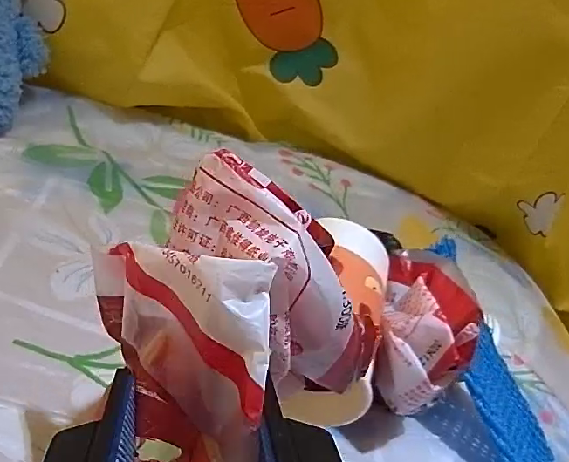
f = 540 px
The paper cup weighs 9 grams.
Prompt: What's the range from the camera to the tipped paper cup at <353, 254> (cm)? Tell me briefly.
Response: About 23.6 cm.

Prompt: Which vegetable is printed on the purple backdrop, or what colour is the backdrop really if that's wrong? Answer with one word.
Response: Yellow

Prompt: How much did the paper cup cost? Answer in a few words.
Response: Can't tell from the photo.

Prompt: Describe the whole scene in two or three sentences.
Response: A gripper is at the bottom of the view, with a crumpled red-and-white plastic wrapper between its dark fingers. Behind it, more wrappers, a paper cup and a blue mesh-like item lie on a pale surface with a floral pattern. A yellow cloth printed with a carrot hangs or lies at the back, and something fuzzy and blue is at the left edge.

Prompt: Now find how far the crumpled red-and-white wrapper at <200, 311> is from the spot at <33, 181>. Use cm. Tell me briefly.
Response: ~25.9 cm

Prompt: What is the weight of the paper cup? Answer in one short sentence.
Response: The paper cup weighs 9 grams.

